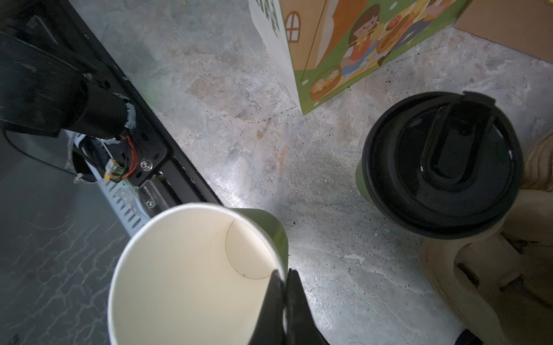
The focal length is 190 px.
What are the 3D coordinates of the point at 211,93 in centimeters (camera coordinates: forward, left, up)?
(28.1, 10.5, 10.4)

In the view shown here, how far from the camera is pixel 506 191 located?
4.15 inches

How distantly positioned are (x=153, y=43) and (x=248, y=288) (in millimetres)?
362

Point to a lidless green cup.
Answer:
(191, 269)

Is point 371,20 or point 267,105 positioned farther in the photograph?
point 267,105

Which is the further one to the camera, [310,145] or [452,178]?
[310,145]

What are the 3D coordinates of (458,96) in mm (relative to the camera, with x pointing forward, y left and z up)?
(111, -99, 39)

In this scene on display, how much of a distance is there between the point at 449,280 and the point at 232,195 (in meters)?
0.23

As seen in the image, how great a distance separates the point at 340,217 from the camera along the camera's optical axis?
0.23 m

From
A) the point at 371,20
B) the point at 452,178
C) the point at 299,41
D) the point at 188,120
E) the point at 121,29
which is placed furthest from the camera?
the point at 121,29

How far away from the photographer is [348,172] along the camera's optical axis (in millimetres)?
238

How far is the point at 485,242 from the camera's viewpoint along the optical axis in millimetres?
179

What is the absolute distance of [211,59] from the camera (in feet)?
0.94

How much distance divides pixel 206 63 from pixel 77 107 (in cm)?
16.0

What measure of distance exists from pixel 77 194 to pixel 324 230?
0.37 metres

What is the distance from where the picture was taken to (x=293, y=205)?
0.800ft

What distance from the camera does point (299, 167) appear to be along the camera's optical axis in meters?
0.25

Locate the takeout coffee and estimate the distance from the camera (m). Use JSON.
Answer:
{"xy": [442, 161], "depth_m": 0.111}

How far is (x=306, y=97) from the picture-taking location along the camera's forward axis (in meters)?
0.22
